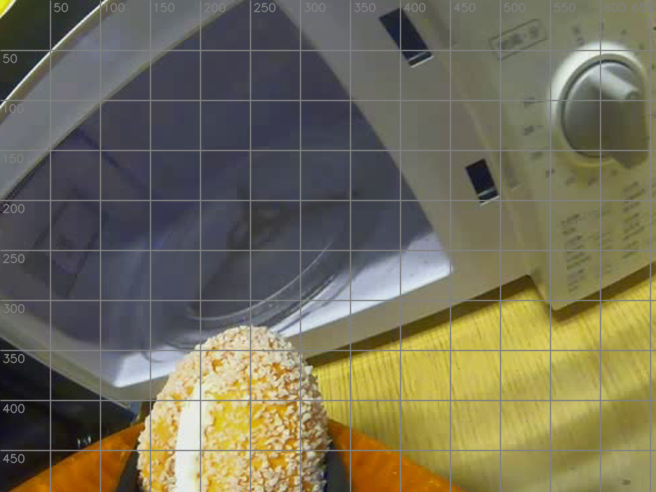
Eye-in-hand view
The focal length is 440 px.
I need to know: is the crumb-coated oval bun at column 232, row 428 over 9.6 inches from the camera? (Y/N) N.
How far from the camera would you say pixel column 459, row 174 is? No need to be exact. Depth: 7 inches.
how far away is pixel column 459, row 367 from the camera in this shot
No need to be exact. It's 9 inches away.
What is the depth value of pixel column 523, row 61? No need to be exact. The depth is 4 inches.
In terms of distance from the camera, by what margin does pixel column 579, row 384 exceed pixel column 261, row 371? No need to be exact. Close to 2 inches.
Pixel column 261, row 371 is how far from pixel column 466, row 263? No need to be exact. It comes to 5 inches.
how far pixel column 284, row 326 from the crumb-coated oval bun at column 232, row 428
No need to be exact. Looks like 6 inches.
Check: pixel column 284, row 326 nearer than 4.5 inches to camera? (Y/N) N.
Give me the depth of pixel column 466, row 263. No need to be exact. About 8 inches.
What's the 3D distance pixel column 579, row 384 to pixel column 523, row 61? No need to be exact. They're about 7 inches apart.
